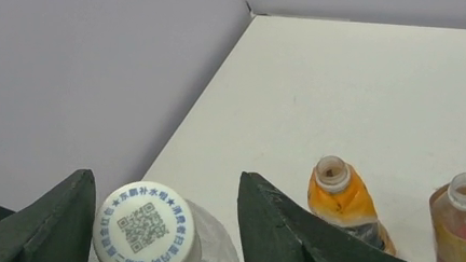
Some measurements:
- If the white cap @ (145, 234) were nudged slightly leftward in the image, would it get farther sideways from the orange bottle @ (341, 204)?
- Yes.
- In a horizontally flipped copy of this photo, which side of the orange bottle @ (341, 204) would the white cap @ (145, 234) be on: left or right?
- Right.
- If both were the same real size, which would look smaller in the photo: the orange bottle @ (341, 204) or the white cap @ (145, 234)?
- The orange bottle.
- Suppose one were moved onto the camera's line of sight to the other, both keeping their distances. Which of the orange bottle @ (341, 204) or the white cap @ (145, 234) would be blocked?
- The orange bottle.
